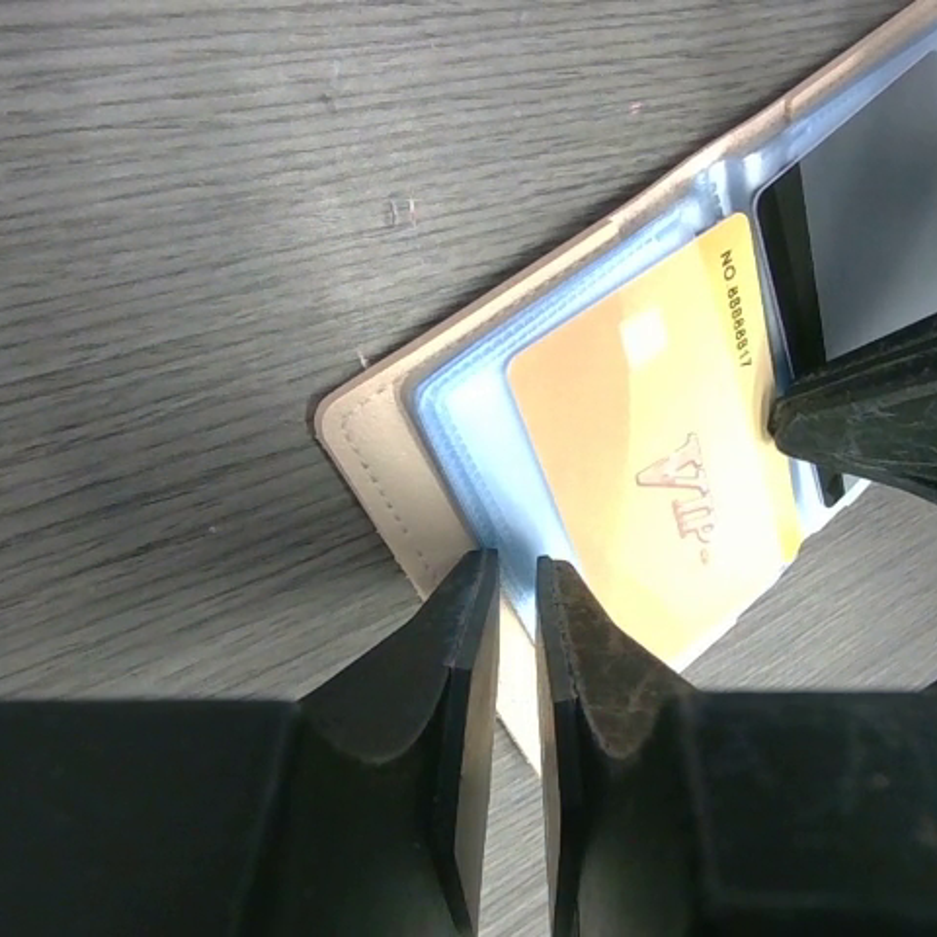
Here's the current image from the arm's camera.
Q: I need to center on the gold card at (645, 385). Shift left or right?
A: right
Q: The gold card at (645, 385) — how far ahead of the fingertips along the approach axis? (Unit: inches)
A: approximately 1.1 inches
